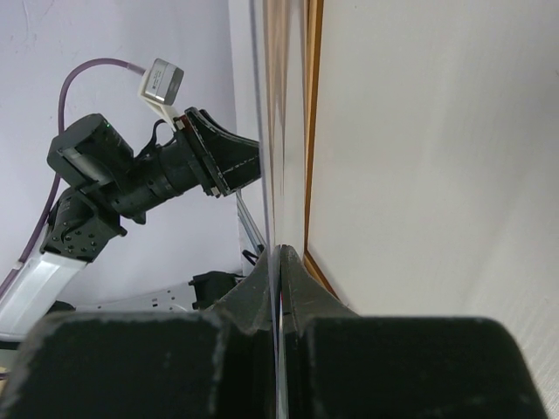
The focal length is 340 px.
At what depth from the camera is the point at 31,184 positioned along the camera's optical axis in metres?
0.70

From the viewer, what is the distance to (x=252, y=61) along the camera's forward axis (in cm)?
54.2

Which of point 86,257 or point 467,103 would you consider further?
point 86,257

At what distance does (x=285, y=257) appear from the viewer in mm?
123

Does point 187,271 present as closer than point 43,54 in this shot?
No

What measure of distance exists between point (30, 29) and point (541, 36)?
0.72m

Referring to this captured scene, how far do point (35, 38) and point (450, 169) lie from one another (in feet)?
2.30

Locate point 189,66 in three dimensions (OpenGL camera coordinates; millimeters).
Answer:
(-188, 292, -684)

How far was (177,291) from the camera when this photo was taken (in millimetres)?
594

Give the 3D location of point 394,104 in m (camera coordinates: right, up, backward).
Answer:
(0.077, 0.075, -0.236)

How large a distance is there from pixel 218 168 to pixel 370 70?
0.614 ft

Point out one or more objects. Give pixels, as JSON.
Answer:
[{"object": "thin clear sheet", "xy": [278, 131]}]

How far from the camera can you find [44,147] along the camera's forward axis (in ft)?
2.21

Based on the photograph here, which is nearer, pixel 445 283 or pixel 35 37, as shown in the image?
pixel 445 283

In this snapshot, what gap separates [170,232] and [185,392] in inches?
35.43

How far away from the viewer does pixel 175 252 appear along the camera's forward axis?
0.92 metres

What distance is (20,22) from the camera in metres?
0.56

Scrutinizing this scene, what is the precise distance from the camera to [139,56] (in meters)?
0.64
